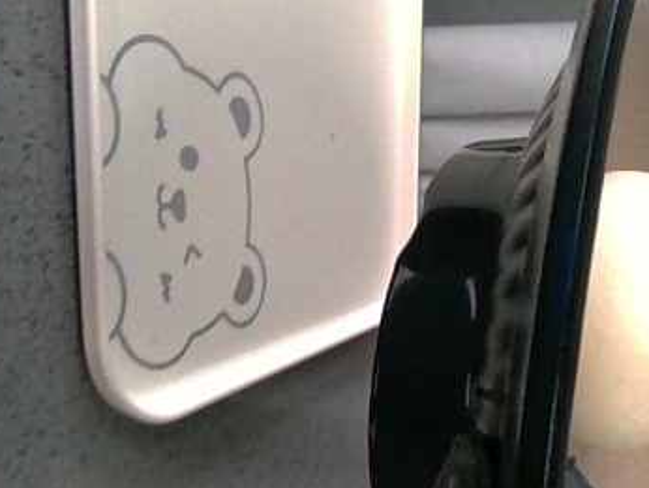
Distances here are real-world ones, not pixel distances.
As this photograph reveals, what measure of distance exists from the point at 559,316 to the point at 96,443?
0.691 feet

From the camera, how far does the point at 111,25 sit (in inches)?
9.61

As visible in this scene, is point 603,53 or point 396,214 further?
point 396,214

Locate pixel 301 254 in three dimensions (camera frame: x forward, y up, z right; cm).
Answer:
(37.0, -0.5, -1.1)

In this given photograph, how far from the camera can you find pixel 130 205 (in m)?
0.255

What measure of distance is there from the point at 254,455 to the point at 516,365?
28.9cm

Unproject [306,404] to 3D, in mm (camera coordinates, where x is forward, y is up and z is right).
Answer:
(392, -84, -9)

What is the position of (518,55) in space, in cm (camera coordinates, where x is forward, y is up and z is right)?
(48.4, 12.3, 12.7)

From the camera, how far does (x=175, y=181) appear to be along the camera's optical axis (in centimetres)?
27.6

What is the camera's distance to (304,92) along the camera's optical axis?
36.9 cm

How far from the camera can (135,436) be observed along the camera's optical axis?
26.7 centimetres

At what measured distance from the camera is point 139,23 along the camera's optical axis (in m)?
0.256

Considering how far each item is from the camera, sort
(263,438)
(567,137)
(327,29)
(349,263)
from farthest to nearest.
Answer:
(349,263)
(327,29)
(263,438)
(567,137)

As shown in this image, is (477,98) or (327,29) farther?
(477,98)

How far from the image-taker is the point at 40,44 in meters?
0.225

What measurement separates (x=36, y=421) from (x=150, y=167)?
3.52 inches

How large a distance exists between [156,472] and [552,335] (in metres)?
0.235

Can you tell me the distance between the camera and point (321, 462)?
16.23 inches

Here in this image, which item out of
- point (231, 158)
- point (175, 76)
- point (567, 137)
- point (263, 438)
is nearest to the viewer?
point (567, 137)

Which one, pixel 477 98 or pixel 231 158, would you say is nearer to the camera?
pixel 231 158

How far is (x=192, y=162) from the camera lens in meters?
0.285

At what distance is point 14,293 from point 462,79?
1.171ft

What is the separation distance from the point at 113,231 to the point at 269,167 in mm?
106
